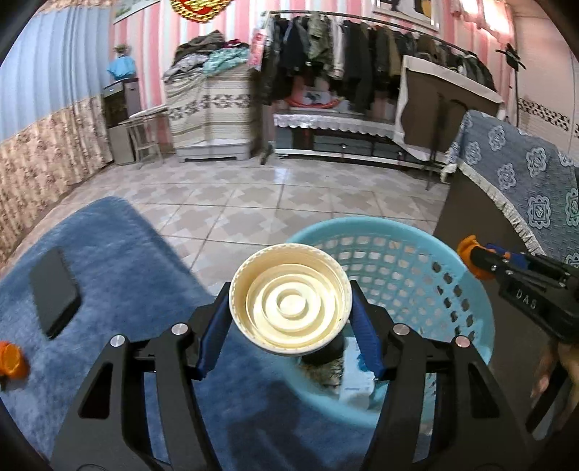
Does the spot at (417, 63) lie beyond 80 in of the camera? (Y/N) N
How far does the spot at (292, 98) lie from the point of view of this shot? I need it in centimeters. 188.3 cm
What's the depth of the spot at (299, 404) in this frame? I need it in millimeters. 123 mm
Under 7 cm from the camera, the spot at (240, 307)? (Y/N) N
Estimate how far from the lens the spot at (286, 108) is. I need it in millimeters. 1866 mm
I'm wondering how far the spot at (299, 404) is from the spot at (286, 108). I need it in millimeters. 2156 mm
